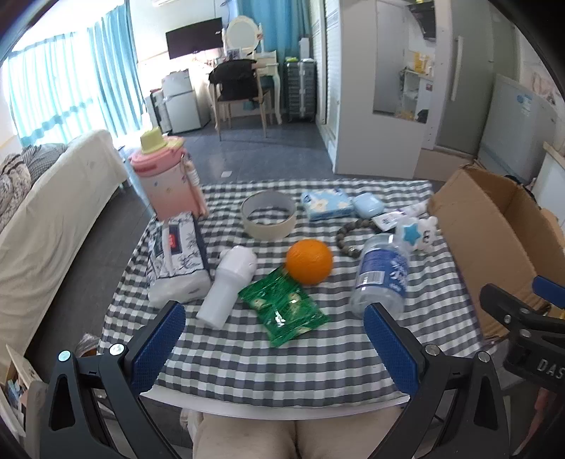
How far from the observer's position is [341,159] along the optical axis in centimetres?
125.1

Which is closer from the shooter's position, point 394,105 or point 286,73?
point 394,105

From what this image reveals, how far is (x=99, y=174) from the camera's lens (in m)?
1.097

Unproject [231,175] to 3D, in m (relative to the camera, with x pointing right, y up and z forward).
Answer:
(-0.293, 0.447, 1.401)

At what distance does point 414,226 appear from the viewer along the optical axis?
24.8 cm

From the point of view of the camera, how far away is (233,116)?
2.384m

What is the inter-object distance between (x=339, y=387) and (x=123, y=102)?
3750 mm

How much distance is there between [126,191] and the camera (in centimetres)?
144.6

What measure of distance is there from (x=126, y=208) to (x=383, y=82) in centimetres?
182.6

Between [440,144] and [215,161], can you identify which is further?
[215,161]

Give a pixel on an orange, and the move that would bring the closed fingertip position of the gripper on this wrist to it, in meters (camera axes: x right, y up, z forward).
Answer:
(309, 261), offset (0.037, 0.014, 0.102)

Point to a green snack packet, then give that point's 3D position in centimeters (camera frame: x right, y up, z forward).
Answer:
(284, 305), at (1.0, -6.7, 22.6)

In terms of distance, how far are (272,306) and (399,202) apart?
289 mm

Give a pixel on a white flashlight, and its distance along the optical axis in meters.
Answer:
[230, 284], 0.231 meters

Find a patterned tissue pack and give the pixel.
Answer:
[178, 260]

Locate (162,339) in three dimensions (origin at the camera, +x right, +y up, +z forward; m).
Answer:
(-0.048, -0.042, 0.078)

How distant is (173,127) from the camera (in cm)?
216.4

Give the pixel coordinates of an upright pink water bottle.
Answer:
(166, 179)

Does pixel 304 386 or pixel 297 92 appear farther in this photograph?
pixel 297 92

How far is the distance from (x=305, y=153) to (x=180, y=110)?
5.286 feet

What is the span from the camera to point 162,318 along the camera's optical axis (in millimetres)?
83

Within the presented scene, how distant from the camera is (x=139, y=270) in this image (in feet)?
0.910
